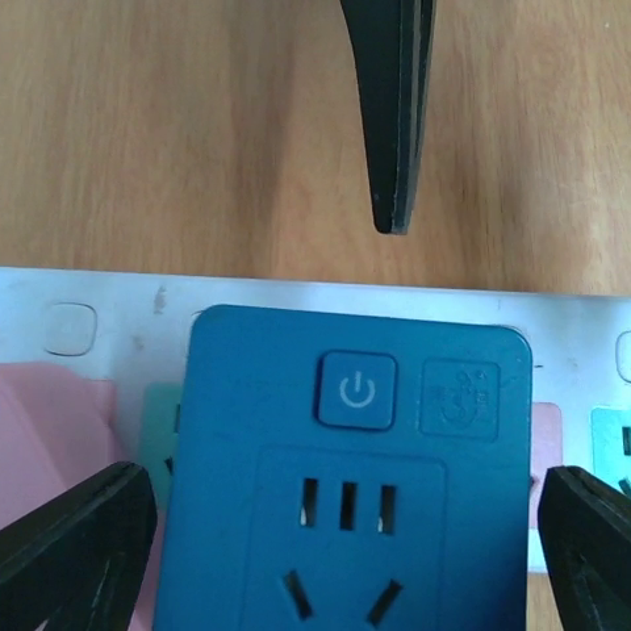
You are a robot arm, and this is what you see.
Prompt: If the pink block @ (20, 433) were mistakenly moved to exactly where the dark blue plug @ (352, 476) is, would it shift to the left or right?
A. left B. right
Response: B.

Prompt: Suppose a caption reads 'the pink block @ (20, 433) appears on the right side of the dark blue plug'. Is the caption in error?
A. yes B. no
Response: A.

